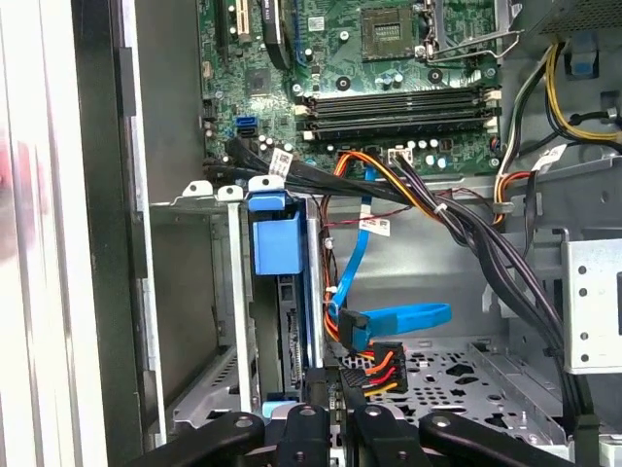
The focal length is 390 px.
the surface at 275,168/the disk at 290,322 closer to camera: the disk at 290,322
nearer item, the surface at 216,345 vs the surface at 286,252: the surface at 286,252
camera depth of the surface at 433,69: 12.3 inches
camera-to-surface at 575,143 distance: 10.6 inches
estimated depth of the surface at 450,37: 12.2 inches
